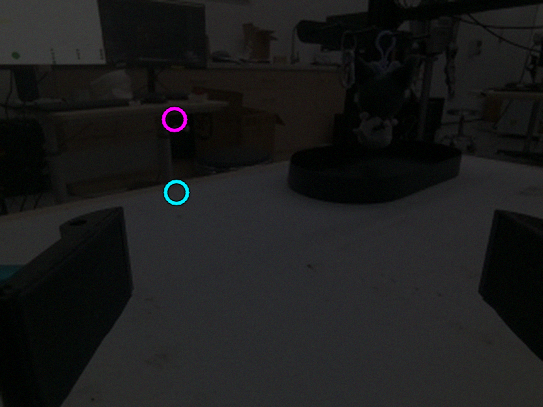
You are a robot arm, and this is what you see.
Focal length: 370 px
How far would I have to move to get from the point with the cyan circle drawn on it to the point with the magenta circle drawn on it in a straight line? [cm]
207.2
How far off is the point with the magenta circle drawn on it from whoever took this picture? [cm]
237.5
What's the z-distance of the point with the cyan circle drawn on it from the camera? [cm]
44.0
